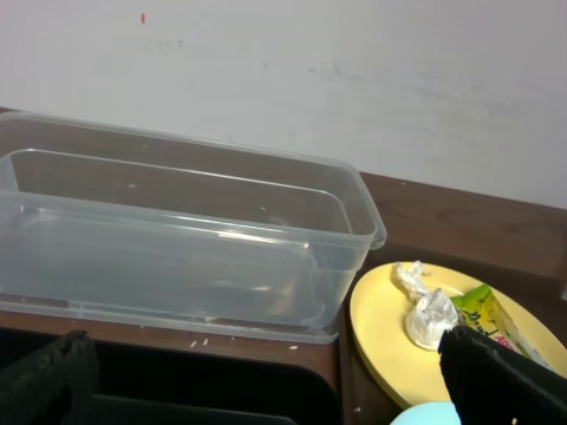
Q: For this photo, is the spot at pixel (321, 355) or the spot at pixel (389, 139) closer to the camera? Answer in JSON.
A: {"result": "spot at pixel (321, 355)"}
Q: Is the spot at pixel (178, 178) nearer the camera than the spot at pixel (197, 77) is? Answer in JSON.
A: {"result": true}
Q: the depth at the spot at pixel (222, 20)? Use centimetres. Answer in JSON.
A: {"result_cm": 51.9}
Q: How far back from the lens is the spot at pixel (468, 103)? Use centimetres. Answer in JSON.
A: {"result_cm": 57.5}
Q: Q: distance between the spot at pixel (389, 139) and the spot at pixel (468, 103)? Use centimetres. Answer in JSON.
A: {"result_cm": 12.2}
Q: How far would I have to move to get from the spot at pixel (178, 178) to the spot at pixel (222, 20) in a straight line? Use centimetres. Answer in JSON.
A: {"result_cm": 27.5}
